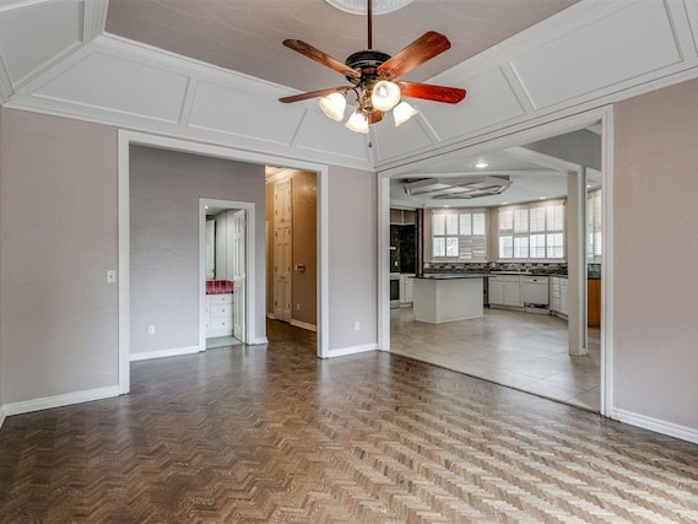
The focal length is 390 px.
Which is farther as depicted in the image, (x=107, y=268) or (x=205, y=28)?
(x=107, y=268)

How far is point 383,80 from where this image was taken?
235 cm

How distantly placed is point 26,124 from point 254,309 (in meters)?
3.48

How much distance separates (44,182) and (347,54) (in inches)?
112

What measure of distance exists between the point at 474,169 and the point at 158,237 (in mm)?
4719

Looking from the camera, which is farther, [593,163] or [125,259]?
[593,163]

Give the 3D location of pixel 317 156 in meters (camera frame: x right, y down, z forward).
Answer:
(-0.40, -1.36, 5.04)

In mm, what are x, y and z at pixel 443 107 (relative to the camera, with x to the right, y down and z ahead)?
(989, -1609, 4011)

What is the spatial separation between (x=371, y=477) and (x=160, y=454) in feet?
4.64

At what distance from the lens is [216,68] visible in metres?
3.70

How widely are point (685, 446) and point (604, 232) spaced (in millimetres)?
1613

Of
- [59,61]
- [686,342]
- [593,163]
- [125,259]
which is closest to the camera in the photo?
[686,342]

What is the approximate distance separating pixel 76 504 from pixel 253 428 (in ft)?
3.75

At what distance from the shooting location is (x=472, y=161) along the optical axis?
17.6ft

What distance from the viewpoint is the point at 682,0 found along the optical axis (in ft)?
7.56

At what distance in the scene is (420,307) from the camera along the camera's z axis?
8.21 m

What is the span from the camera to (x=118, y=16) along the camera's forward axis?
293 centimetres

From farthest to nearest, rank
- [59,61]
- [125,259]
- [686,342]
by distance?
[125,259] > [59,61] > [686,342]

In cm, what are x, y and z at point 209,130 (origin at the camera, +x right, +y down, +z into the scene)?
(-147, -139, 419)

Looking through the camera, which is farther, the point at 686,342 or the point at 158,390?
the point at 158,390

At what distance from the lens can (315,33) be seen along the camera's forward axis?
3.05 meters

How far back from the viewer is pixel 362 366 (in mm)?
4767

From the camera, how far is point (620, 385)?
3.01 m
